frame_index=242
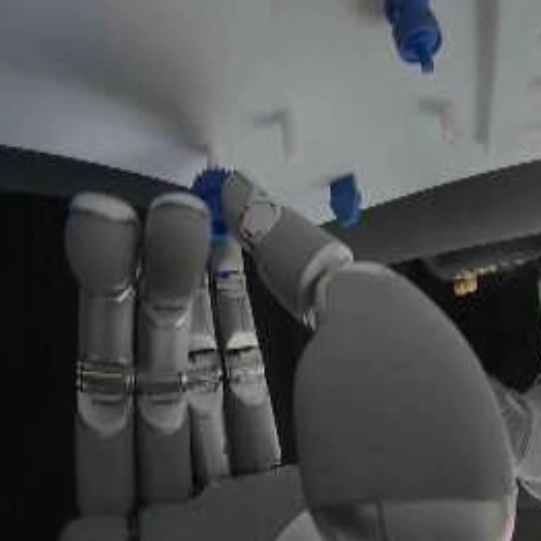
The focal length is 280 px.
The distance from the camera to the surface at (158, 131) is 11 cm.
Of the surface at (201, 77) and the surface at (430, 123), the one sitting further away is the surface at (430, 123).
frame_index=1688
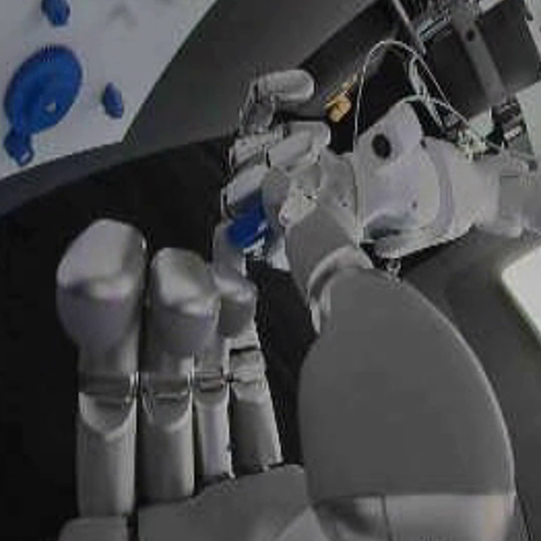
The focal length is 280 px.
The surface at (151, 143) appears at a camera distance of 41 cm.
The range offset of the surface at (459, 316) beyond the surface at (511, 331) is 40 cm.
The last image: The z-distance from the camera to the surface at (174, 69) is 29 cm.
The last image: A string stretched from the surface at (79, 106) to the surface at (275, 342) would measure 111 cm.
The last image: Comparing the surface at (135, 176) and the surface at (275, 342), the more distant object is the surface at (275, 342).
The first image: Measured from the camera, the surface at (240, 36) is 8 cm away.
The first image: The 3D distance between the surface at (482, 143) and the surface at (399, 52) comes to 11 cm.
